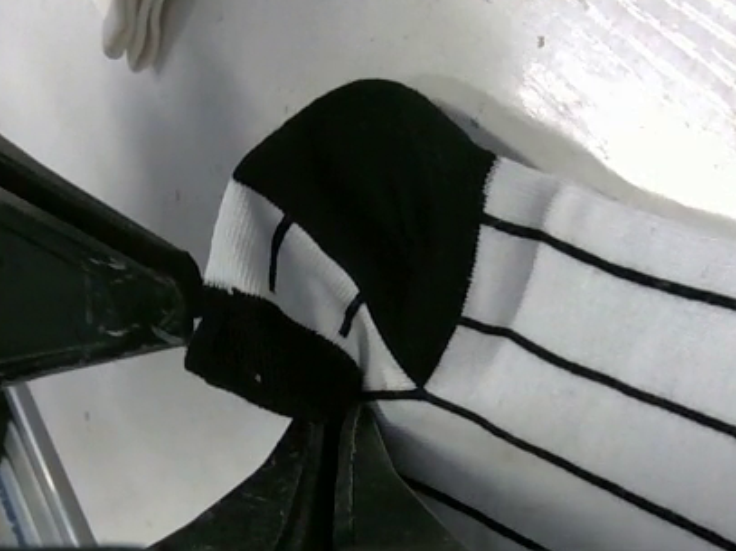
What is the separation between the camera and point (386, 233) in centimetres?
12.7

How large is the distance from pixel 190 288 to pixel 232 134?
0.187 ft

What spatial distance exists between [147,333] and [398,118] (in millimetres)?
61

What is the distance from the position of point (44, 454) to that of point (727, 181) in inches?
12.11

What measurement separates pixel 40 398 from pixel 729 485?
0.297 meters

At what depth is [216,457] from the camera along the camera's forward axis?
0.204 m

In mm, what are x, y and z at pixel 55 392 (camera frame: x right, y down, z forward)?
(-134, 50, 299)

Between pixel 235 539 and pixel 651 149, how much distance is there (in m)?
0.078

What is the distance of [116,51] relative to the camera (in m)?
0.198

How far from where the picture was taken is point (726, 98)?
3.78 inches

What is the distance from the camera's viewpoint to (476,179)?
115 millimetres

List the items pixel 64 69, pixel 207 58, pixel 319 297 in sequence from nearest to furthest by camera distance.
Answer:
pixel 319 297 < pixel 207 58 < pixel 64 69

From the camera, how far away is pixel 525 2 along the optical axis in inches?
4.61

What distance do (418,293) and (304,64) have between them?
6.4cm

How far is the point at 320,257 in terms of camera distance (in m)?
0.135

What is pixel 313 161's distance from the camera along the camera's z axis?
5.27 inches

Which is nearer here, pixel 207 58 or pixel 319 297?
pixel 319 297

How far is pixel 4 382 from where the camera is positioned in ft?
0.440

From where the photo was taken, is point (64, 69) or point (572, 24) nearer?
point (572, 24)

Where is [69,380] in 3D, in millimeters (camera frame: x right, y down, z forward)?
(-121, 43, 284)

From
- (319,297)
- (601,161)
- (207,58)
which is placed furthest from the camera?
(207,58)

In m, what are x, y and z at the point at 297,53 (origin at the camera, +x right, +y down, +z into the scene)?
(-0.015, -0.048, 0.159)
